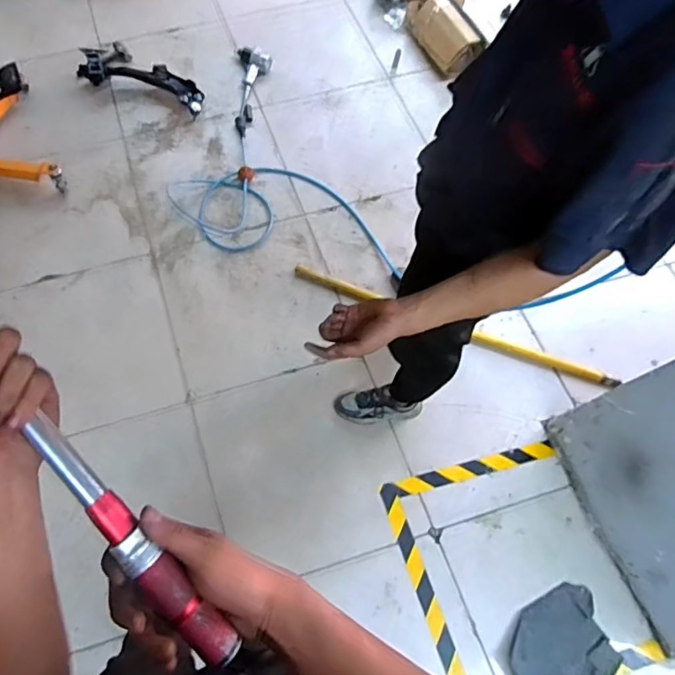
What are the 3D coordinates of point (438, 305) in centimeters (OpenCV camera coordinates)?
(13.7, -4.8, 75.6)

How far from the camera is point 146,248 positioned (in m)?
1.850

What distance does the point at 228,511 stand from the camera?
149.4cm

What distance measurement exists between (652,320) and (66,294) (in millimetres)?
2020

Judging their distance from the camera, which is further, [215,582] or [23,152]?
[23,152]

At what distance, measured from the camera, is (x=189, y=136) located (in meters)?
2.098

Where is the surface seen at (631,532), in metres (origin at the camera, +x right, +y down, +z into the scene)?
(0.786, 0.531, 1.552)

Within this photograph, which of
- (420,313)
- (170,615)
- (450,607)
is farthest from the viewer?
(450,607)

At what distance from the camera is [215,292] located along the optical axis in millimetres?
1812

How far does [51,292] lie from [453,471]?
152.5 cm

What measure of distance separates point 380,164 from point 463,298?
5.023 ft

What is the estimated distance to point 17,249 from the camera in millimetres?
1778

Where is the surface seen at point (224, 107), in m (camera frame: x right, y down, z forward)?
(-0.508, -1.019, 2.179)

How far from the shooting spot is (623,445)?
57.08 inches

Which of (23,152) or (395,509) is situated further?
(23,152)

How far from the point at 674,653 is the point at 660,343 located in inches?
34.88

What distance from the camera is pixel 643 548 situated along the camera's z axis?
1531 millimetres

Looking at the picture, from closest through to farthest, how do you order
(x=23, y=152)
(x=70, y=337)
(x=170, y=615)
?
(x=170, y=615) → (x=70, y=337) → (x=23, y=152)

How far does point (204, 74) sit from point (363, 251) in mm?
1145

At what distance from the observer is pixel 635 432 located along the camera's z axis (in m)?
1.400

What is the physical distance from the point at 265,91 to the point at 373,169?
0.633m

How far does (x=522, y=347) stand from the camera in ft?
6.024

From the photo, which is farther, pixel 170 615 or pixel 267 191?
pixel 267 191
